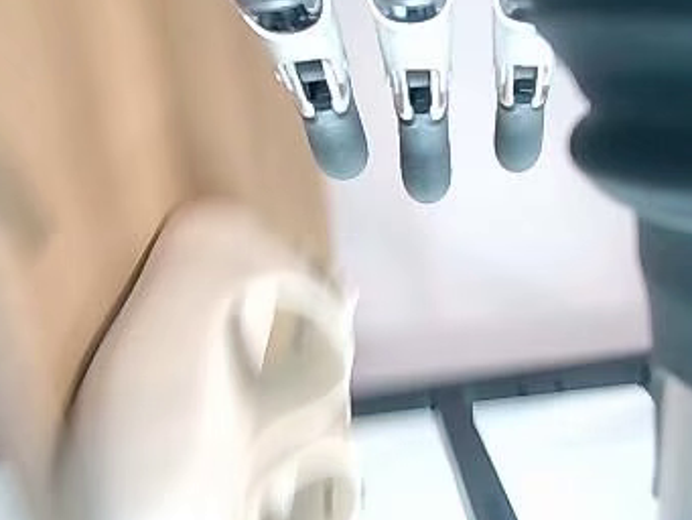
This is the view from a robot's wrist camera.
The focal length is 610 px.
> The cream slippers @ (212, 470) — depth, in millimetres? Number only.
162
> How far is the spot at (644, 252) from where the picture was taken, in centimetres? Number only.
7.0
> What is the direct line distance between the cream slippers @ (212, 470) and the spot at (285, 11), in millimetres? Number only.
111
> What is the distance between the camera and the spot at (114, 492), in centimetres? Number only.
15.3
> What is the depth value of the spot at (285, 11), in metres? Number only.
0.116
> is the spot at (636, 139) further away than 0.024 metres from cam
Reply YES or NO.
YES
